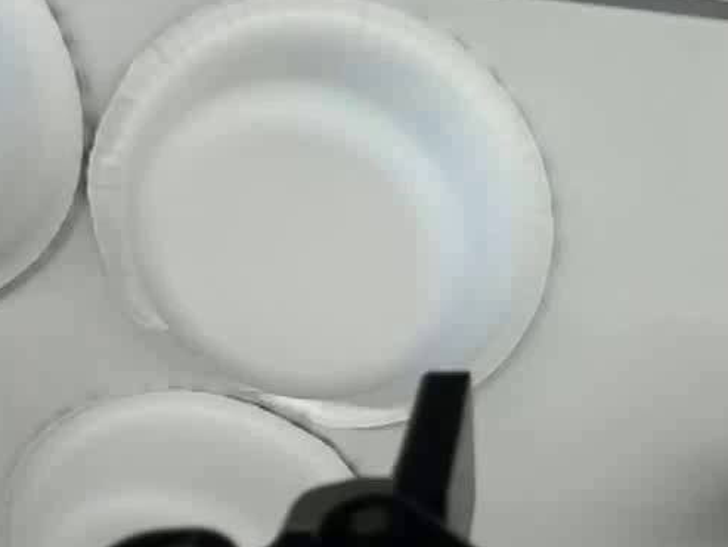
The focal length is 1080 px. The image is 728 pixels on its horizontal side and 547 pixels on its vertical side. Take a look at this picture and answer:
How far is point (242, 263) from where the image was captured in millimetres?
351

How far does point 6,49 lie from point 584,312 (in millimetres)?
210

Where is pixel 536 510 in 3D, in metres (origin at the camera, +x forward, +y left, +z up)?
(0.416, -0.067, -0.092)

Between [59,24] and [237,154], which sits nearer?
[237,154]

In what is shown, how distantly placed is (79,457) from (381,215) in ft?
0.565

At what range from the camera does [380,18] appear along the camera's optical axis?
1.110 ft

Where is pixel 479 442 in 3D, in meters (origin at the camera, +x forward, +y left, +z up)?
(0.409, -0.044, -0.064)

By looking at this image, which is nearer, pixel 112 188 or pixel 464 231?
pixel 464 231

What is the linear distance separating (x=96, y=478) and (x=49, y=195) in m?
0.109

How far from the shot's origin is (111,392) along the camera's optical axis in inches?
17.08

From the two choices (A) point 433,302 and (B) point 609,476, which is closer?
(A) point 433,302

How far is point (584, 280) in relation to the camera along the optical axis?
1.220 feet

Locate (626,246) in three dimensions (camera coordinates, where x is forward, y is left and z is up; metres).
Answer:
(0.363, -0.090, 0.009)

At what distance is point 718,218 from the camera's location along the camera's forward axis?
1.151 ft

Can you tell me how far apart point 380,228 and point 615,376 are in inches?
4.32

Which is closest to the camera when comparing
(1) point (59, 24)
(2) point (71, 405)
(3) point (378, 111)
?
(3) point (378, 111)

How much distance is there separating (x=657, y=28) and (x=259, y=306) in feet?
0.506

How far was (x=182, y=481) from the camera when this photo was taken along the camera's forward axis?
41.9 cm

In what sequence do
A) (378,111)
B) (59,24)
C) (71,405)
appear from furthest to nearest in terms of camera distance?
1. (71,405)
2. (59,24)
3. (378,111)

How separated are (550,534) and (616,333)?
0.093 metres

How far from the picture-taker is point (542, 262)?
36.8 cm

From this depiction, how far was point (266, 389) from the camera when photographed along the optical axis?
38.0 centimetres

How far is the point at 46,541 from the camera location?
450mm
